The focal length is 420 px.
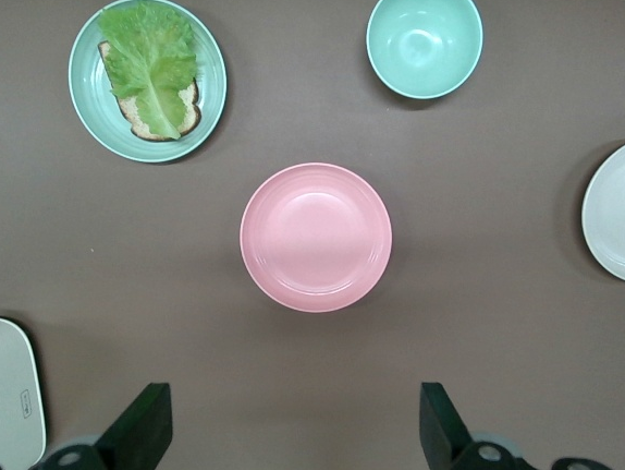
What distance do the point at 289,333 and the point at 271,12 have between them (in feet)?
1.403

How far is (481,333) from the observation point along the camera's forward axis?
23.01 inches

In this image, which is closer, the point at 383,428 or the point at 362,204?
the point at 362,204

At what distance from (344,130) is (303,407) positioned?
39.7cm

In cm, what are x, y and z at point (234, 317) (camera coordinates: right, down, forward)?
(-11.0, 11.7, 60.0)

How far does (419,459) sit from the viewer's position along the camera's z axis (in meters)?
0.617

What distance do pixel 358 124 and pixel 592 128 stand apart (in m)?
0.306

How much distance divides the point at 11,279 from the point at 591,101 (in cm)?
82.8

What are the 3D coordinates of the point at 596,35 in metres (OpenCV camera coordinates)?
(0.359, -0.252, 0.519)

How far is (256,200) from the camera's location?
555 mm

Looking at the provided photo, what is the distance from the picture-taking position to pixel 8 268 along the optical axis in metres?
0.605

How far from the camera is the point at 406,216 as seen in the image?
0.567 meters

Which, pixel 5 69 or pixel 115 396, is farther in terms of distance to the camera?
pixel 115 396

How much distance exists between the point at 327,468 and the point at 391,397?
14.8 centimetres

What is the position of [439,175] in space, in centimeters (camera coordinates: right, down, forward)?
(16.9, -8.0, 55.6)

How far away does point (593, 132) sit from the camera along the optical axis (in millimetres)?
537

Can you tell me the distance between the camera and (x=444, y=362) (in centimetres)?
59.3

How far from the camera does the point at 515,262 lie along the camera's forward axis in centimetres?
56.7

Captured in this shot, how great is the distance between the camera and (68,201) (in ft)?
1.922

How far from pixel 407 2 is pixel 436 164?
0.200 metres

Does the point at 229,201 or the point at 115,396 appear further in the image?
the point at 115,396
